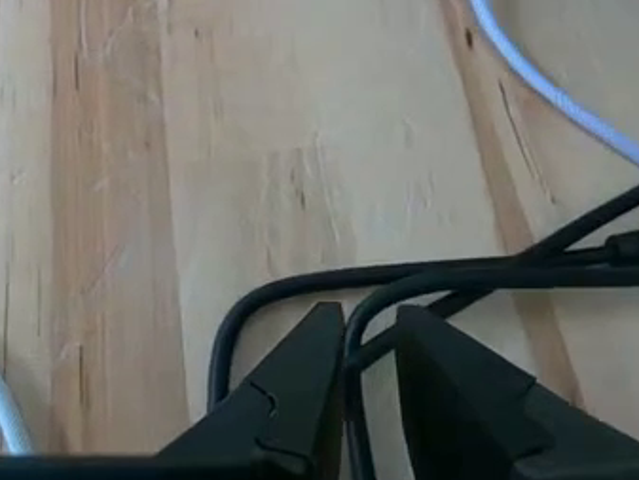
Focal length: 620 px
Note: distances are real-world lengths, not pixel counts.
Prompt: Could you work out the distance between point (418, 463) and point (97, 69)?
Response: Point (97, 69) lies at a distance from point (418, 463) of about 13.0 cm.

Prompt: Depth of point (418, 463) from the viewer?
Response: The image puts point (418, 463) at a depth of 9.2 cm.

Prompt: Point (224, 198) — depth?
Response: The estimated depth of point (224, 198) from the camera is 15.2 cm.

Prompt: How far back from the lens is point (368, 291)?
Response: The distance from the camera to point (368, 291) is 14.5 cm.

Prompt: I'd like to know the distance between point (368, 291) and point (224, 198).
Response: Point (368, 291) and point (224, 198) sit about 4.2 cm from each other.

